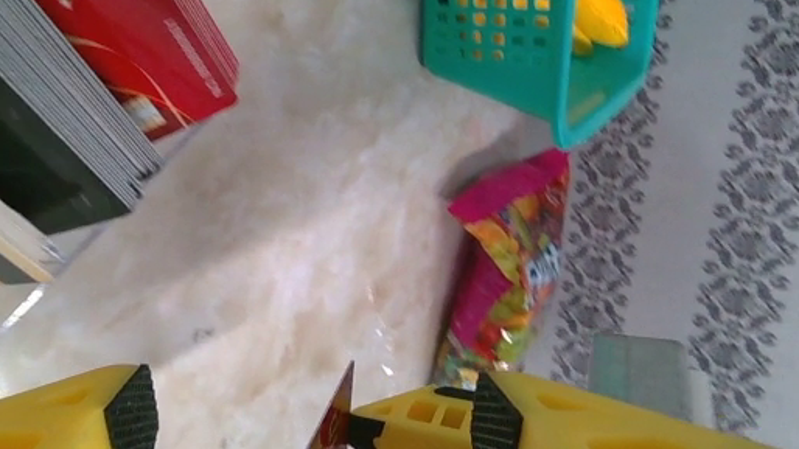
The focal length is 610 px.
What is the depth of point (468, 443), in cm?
21.2
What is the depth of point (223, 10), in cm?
26.7
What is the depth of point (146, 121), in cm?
17.8
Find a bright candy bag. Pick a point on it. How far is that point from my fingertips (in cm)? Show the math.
Where the fingertips would meet: pixel (315, 397), depth ≈ 9.4 cm
Bright candy bag: pixel (505, 263), depth ≈ 46.7 cm
Forward = object depth - fingertip depth = 46.7 - 9.4 = 37.3 cm
Right of the fingertips ≈ 14.9 cm
Down from the fingertips ≈ 3.4 cm
Total distance = sqrt(forward^2 + right^2 + down^2) = sqrt(37.3^2 + 14.9^2 + 3.4^2) = 40.3 cm
